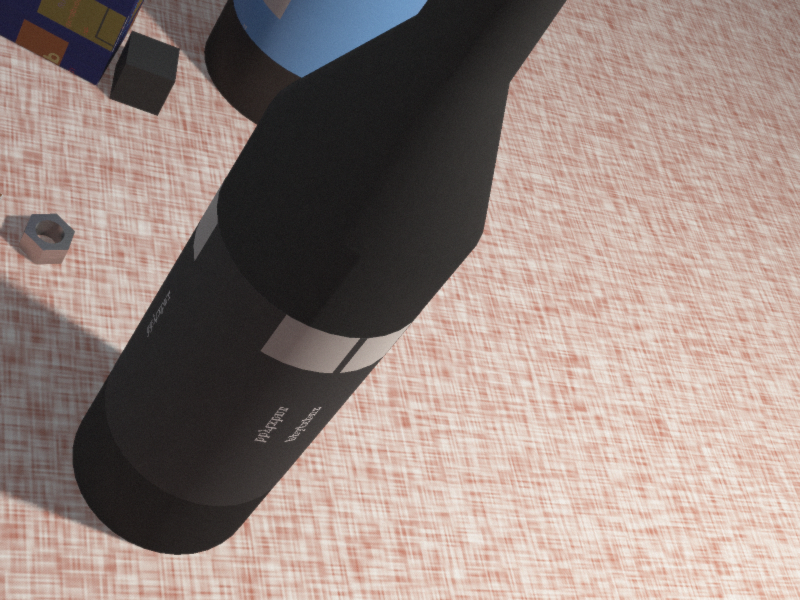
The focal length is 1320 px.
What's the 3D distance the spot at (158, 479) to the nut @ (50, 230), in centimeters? ~14.8 centimetres
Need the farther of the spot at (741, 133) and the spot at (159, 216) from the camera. the spot at (741, 133)
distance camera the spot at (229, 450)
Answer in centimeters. ~44.9 centimetres
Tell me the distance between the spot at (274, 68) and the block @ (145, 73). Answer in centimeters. ~6.5 centimetres
